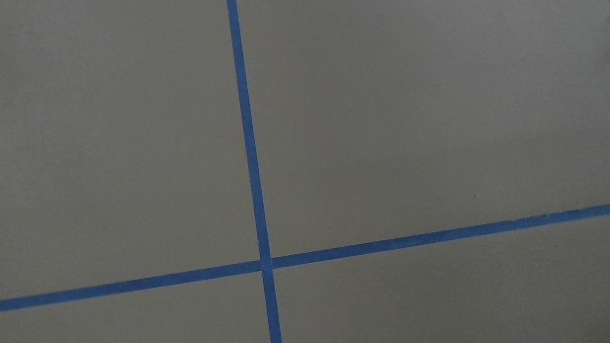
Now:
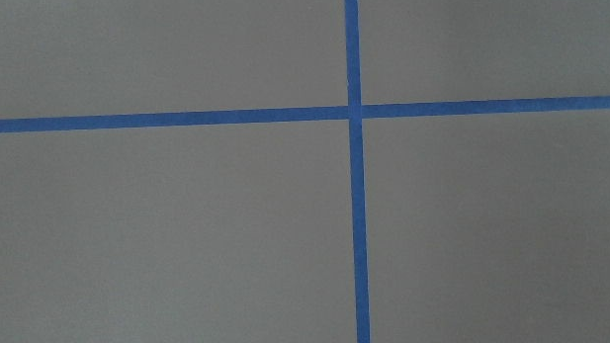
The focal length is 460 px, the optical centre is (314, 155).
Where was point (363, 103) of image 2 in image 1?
[272, 256]
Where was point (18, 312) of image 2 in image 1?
out of view
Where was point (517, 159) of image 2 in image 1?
[404, 288]
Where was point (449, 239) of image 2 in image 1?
out of view
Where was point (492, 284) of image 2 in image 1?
out of view
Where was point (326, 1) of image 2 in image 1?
[236, 178]
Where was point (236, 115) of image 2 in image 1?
[168, 278]
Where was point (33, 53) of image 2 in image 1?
[1, 246]
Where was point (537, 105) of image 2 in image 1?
[413, 241]
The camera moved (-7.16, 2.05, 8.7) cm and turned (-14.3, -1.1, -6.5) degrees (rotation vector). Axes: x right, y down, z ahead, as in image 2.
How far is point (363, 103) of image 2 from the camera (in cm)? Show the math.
In image 1: (272, 256)
Lens distortion: small
Corrected for the turn = (272, 256) rotated by (14.3, 1.1, 6.5) degrees = (277, 135)
Disparity in x = 277 - 363 = -86 px
Pixels from centre = 277 - 314 = -37 px
Depth = (focal length * move right - pixels from centre * move ahead) / disparity = (460 * (-7.16) - (-37) * 8.7) / (-86) = (-3293.6 - (-321.9)) / (-86) = -2971.7 / (-86) = 34.6 cm
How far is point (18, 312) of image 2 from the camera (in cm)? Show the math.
In image 1: out of view, so can't triangulate
Depth ≈ 35.0 cm
